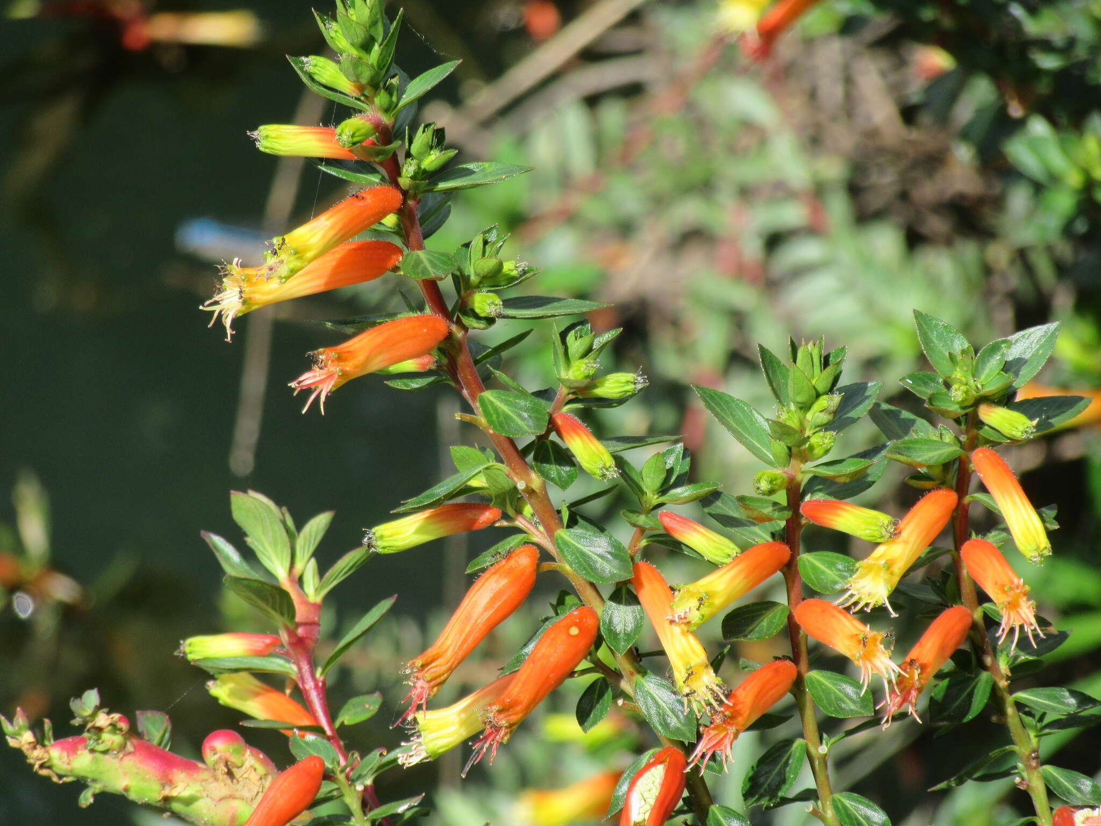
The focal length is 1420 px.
Q1. How much length does the red flower tube at (x=471, y=622) have? (Unit: centimeters)
A1. I'd put the red flower tube at (x=471, y=622) at 2.9 cm.

Q2. Estimate depth: the red flower tube at (x=471, y=622). (Unit: centimeters)
A2. The red flower tube at (x=471, y=622) sits about 18.9 cm away.

